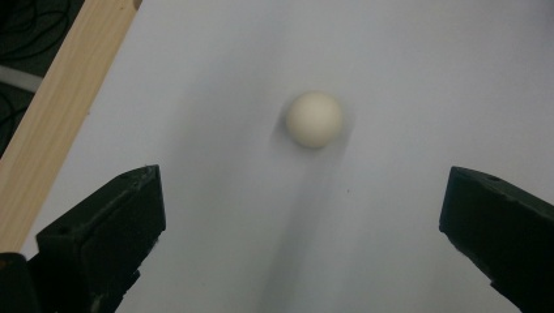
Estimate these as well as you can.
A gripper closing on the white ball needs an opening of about 39 mm.
